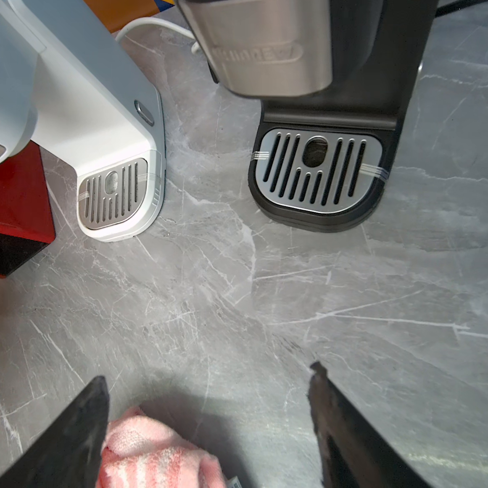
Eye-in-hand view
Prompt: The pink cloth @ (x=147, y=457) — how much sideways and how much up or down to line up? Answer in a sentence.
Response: Lining the jaws up with the pink cloth requires a translation of 0.049 meters to the left and 0.154 meters down.

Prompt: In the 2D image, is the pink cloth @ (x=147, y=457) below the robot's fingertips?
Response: Yes.

